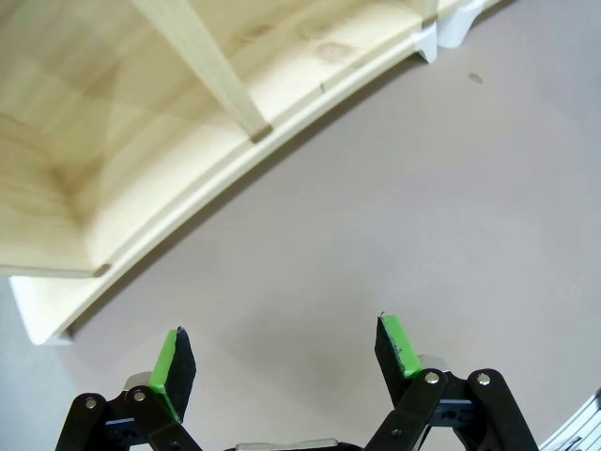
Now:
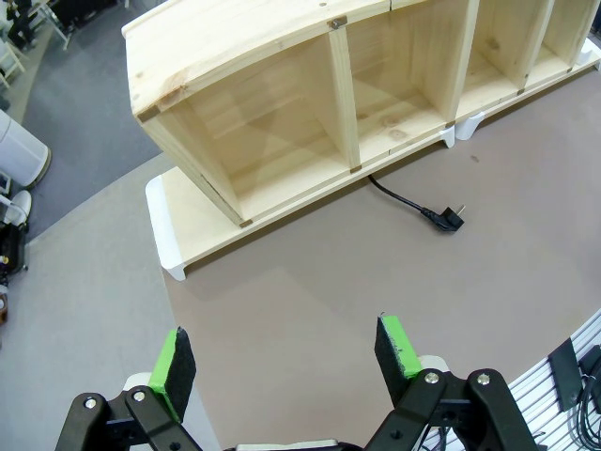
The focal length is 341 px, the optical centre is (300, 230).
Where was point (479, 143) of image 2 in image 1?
[478, 47]
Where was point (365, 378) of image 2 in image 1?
out of view
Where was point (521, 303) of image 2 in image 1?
[569, 320]
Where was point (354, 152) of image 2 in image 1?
[243, 110]
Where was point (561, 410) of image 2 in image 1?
[598, 408]
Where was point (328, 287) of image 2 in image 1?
[256, 345]
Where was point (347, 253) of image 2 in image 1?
[277, 282]
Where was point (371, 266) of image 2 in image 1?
[321, 301]
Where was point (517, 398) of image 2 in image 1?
[547, 406]
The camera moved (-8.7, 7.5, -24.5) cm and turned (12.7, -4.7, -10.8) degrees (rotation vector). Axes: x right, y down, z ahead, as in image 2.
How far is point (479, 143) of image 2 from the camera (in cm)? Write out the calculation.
Same point in image 1: (478, 47)
Lens distortion: too large to triangulate
Depth ≈ 55.6 cm
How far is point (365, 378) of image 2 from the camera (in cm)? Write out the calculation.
Same point in image 1: out of view, so can't triangulate
Depth ≈ 46.1 cm
